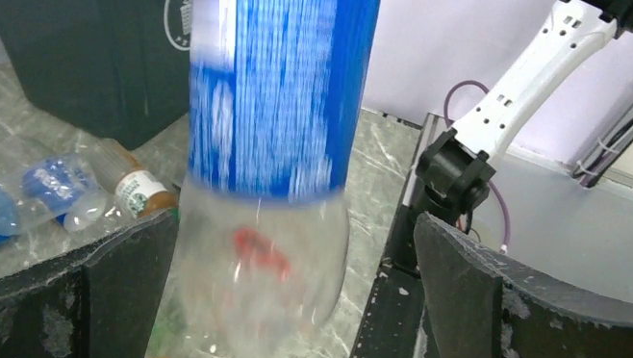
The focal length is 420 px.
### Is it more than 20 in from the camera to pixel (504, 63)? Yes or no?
Yes.

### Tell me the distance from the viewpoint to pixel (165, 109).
24.1 in.

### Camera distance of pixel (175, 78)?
23.4 in.

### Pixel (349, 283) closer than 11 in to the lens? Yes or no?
No.

